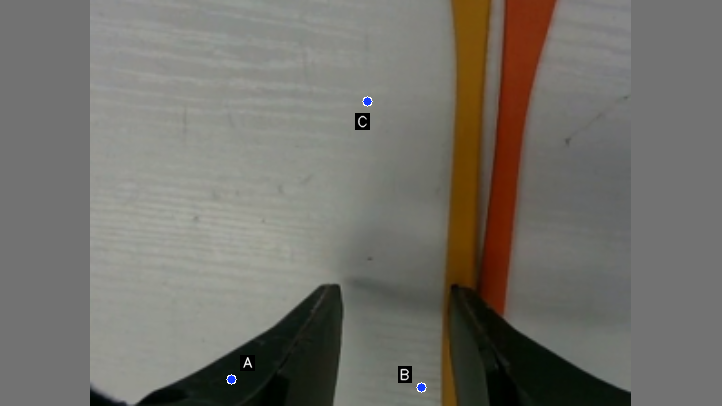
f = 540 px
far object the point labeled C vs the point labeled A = The point labeled C.
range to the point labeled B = 16.7 centimetres.
